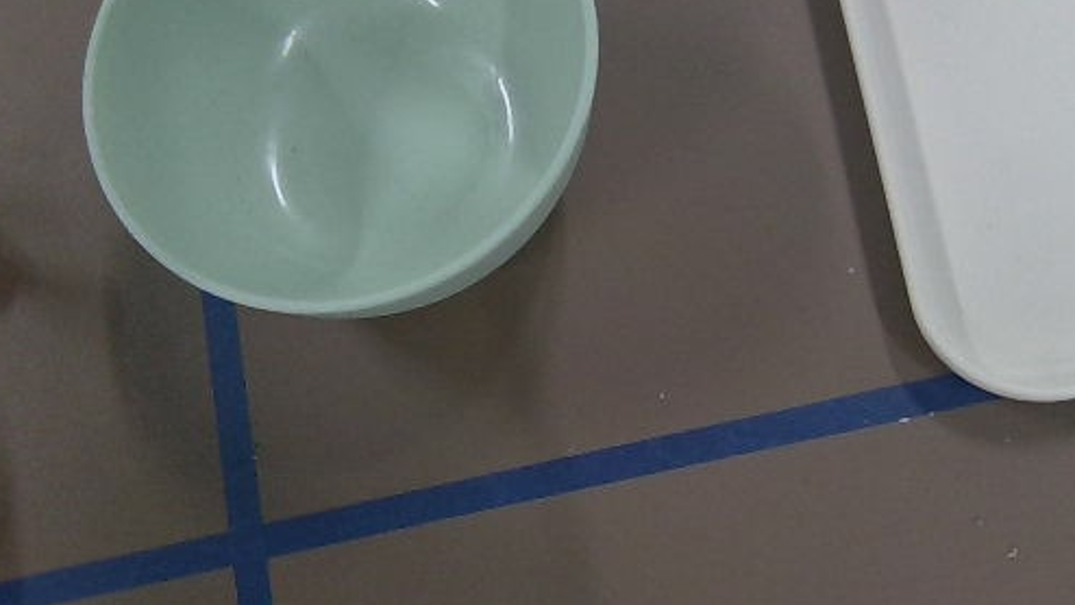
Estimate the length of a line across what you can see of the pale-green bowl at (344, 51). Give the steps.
Real size: about 13.4 cm
Edges: (85, 82), (595, 82)
Size in pixels = 595 - 85 = 510 px
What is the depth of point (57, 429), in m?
0.305
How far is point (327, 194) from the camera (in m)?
0.301
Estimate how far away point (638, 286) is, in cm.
29.6
